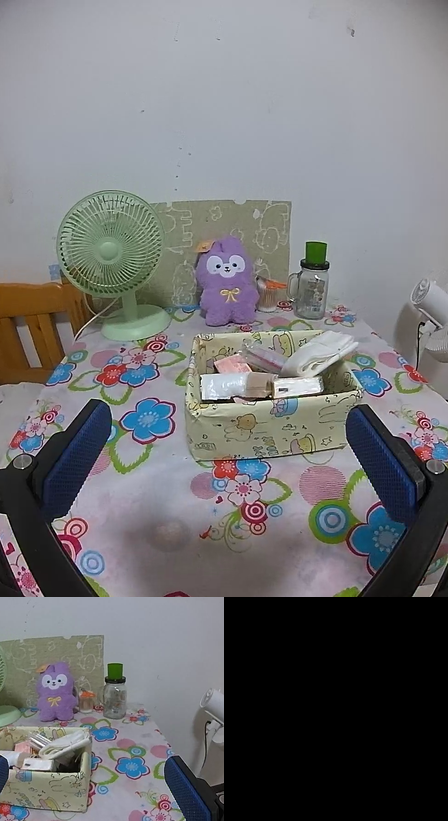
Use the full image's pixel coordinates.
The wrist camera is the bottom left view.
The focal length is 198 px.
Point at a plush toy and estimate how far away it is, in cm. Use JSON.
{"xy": [55, 692], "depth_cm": 67.5}
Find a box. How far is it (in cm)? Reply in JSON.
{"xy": [52, 786], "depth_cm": 29.0}
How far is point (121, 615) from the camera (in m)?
0.69
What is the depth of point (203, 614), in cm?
68.0
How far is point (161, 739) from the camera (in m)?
0.54
